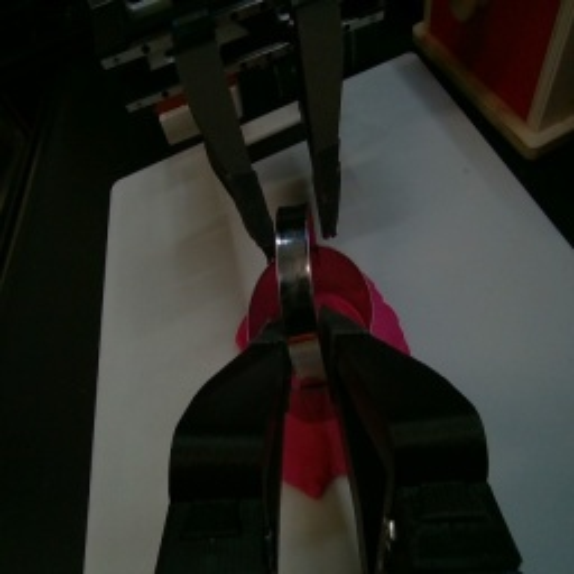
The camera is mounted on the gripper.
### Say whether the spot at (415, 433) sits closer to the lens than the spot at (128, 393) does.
yes

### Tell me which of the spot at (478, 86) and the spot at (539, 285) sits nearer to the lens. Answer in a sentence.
Between the spot at (478, 86) and the spot at (539, 285), the one that comes first in depth is the spot at (539, 285).

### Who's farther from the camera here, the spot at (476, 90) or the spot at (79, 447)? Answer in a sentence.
Of the spot at (476, 90) and the spot at (79, 447), the one farther from the camera is the spot at (476, 90).

